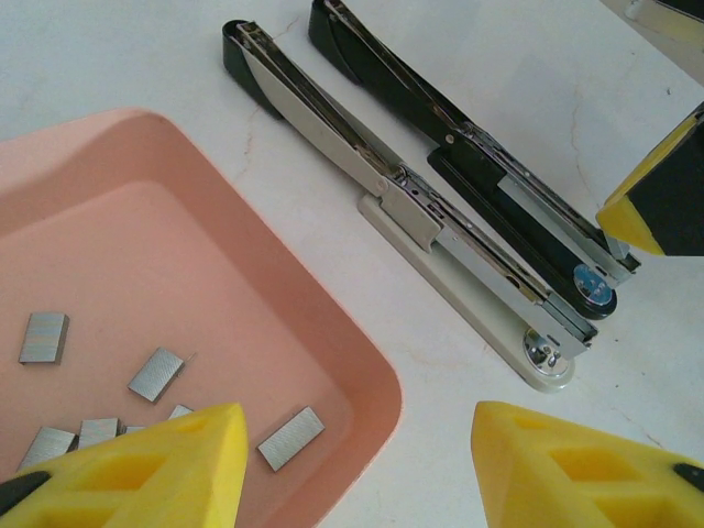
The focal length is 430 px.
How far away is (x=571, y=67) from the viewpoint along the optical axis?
41.9 cm

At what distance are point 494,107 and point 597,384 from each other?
0.223 metres

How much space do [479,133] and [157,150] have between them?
0.632ft

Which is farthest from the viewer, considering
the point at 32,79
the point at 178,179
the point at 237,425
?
the point at 32,79

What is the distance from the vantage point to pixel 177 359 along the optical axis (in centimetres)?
17.9

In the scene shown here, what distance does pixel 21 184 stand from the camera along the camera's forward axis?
0.178 m

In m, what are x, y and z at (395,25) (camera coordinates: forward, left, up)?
(0.365, -0.036, 0.202)

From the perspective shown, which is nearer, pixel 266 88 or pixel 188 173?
pixel 188 173

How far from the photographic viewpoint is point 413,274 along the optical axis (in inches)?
9.63

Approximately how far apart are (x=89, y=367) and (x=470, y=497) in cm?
17.3

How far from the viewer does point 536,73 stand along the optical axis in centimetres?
39.4

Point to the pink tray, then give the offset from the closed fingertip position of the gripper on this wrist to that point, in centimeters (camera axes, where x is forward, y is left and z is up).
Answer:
(363, 363), offset (8.3, -0.3, -0.6)

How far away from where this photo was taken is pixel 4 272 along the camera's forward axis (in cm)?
18.1

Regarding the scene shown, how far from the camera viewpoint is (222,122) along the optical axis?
10.20 inches

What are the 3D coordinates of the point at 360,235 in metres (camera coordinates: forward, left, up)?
(0.247, -0.004, 0.016)

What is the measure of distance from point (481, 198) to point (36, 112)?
0.846ft

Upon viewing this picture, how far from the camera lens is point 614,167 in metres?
0.355

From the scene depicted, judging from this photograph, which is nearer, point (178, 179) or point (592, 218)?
point (178, 179)
